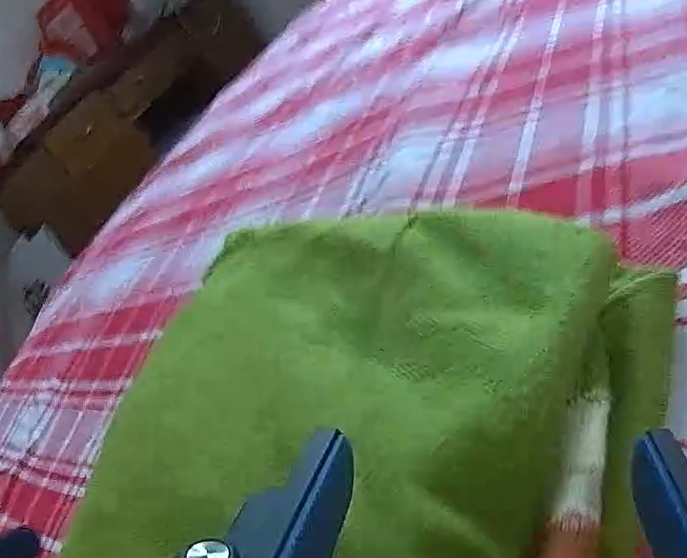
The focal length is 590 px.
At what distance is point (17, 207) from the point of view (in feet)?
5.722

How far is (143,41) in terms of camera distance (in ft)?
5.965

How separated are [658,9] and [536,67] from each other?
98 mm

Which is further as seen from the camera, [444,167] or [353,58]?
[353,58]

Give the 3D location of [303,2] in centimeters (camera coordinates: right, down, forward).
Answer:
(-20.0, -104.7, 207.4)

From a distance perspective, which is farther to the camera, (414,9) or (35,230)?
(35,230)

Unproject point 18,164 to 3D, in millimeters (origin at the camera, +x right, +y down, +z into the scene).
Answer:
(-1017, -339, 1571)

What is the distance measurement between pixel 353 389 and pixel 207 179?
0.457 m

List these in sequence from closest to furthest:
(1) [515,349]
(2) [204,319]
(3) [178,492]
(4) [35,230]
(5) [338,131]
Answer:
(1) [515,349] < (3) [178,492] < (2) [204,319] < (5) [338,131] < (4) [35,230]

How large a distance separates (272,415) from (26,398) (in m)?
0.407

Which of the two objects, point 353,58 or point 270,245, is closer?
point 270,245

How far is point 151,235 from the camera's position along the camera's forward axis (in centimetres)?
56.6

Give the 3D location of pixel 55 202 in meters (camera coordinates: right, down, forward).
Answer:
(-0.903, -0.230, 1.643)

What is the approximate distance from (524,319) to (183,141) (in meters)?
0.756

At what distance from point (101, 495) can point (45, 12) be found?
7.574 ft

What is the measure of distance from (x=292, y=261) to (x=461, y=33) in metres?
0.343

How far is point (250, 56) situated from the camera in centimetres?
217.4

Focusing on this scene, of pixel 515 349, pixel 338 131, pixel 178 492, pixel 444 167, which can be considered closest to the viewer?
pixel 515 349

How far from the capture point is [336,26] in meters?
0.847

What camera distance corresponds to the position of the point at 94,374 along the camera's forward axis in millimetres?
417

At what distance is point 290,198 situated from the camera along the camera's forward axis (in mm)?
419

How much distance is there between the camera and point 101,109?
1.660 m

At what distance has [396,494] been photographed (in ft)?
0.444
